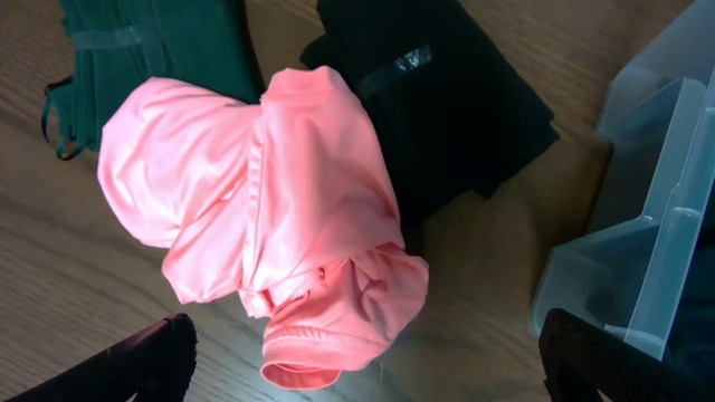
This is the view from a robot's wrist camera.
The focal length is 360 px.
Q: If the end effector wanted to touch the black garment at x=460, y=116, how should it shift along each of its own axes?
a: 7.2 cm to the right, 1.3 cm up, 18.8 cm forward
b: 7.2 cm to the left, 1.3 cm up, 18.8 cm forward
A: a
Q: In your own frame, how far and which ways do you need to move to touch the green cloth at x=180, y=39?
a: 13.5 cm to the left, 6.3 cm up, 22.5 cm forward
b: 13.5 cm to the left, 6.3 cm down, 22.5 cm forward
c: 13.5 cm to the right, 6.3 cm down, 22.5 cm forward
d: 13.5 cm to the right, 6.3 cm up, 22.5 cm forward
A: a
Q: tool tip to the pink garment at x=247, y=185, distance please
a: 5.1 cm
b: 15.3 cm
c: 8.8 cm
d: 2.9 cm
A: b
